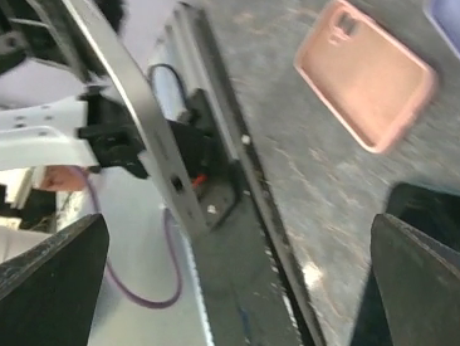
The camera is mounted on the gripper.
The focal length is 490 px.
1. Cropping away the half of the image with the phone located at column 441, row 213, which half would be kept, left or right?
Left
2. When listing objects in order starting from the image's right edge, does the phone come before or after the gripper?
Before
